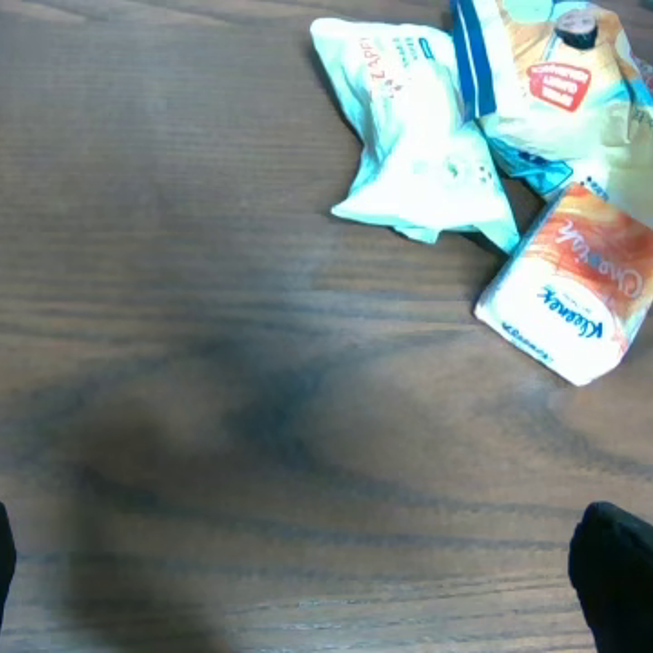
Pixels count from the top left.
<question>Which way should the tissue packet seen at (x=566, y=298) be pushed to move it toward the middle of the photo, right or left?</question>
<answer>Left.</answer>
<question>If the tissue packet seen at (x=566, y=298) were pushed sideways toward the image's nearest edge, would it go right or left?</question>
<answer>Right.</answer>
